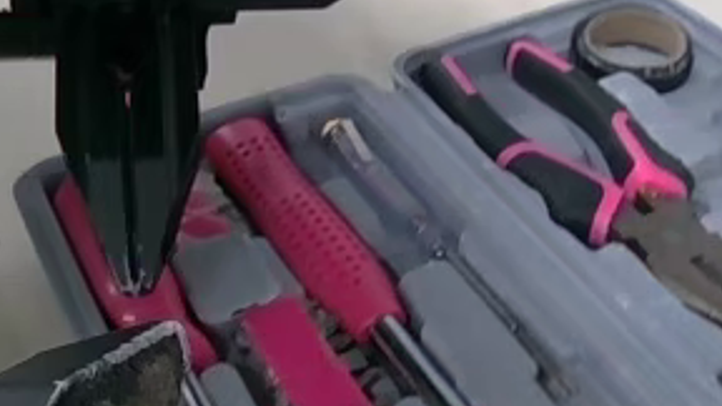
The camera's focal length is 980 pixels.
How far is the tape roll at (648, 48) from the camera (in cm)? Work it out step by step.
Physical size ≈ 4.3 cm
Endpoints: (572, 31), (692, 58)
Size in pixels = √((692 − 572)² + (58 − 31)²) = 123 px
Distance = focal length × physical size ÷ size in pixels = 980 × 4.3 ÷ 123 = 34.3 cm
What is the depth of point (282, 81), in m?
0.360
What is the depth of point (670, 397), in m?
0.237
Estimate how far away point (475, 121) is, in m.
0.312
